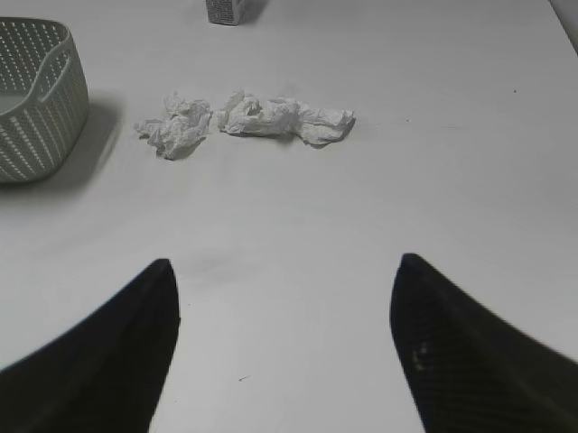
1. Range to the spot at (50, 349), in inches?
3.1
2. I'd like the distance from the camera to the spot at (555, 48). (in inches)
20.5
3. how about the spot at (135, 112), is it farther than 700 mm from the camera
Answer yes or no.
no
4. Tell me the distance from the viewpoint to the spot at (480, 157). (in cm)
41.9
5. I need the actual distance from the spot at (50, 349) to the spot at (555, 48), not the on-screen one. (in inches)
23.6
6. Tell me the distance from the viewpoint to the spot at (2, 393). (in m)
0.065
